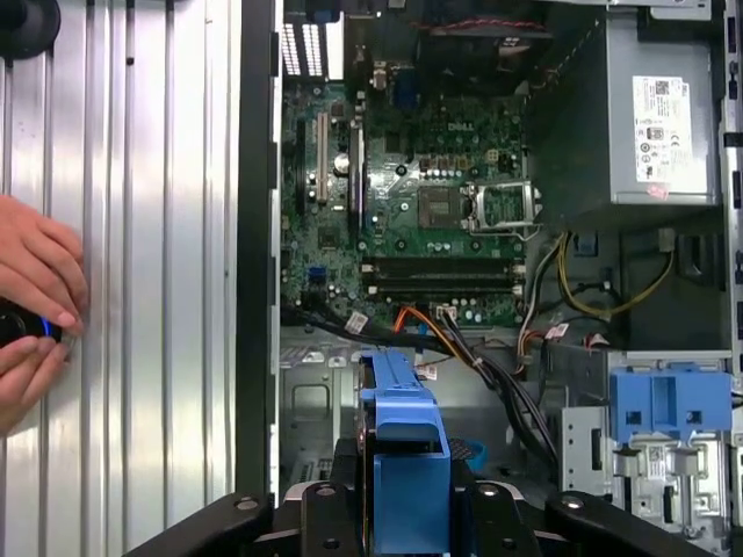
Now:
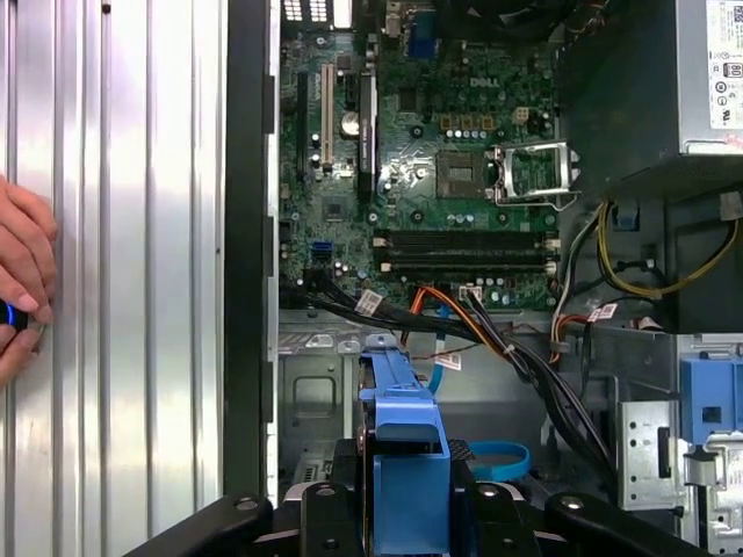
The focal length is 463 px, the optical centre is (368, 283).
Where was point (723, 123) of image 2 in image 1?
[647, 177]
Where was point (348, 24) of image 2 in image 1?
[341, 77]
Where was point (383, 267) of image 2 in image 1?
[370, 290]
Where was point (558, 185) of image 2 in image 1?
[524, 217]
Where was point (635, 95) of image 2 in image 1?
[581, 148]
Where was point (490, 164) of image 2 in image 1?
[465, 198]
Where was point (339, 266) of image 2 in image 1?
[332, 288]
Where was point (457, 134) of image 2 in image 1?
[436, 172]
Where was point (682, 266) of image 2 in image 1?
[633, 287]
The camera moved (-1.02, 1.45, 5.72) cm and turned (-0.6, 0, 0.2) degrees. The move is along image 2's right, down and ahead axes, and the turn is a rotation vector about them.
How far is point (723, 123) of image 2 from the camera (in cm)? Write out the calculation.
Match in image 1: (647, 177)
Lens distortion: small
Without the rotation = (647, 177) rotated by (0.6, 0, -0.2) degrees = (647, 171)
Parallax in x = 647 − 723 = -76 px
Pixels from centre = 647 − 368 = 279 px
Depth = (focal length × move right − pixels from centre × move ahead) / parallax = (463 × (-1.02) − 279 × 5.72) / (-76) = (-472.26 − 1595.88) / (-76) = -2068.14 / (-76) = 27.2 cm
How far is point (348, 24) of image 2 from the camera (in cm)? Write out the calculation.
Match in image 1: (341, 77)
Lens distortion: small
Without the rotation = (341, 77) rotated by (0.6, 0, -0.2) degrees = (340, 71)
Parallax in y = 71 − 24 = 47 px
Pixels from centre = 71 − 283 = -212 px
Depth = (focal length × move down − pixels from centre × move ahead) / parallax = (463 × 1.45 − (-212) × 5.72) / 47 = (671.35 − (-1212.64)) / 47 = 1883.99 / 47 = 40.1 cm
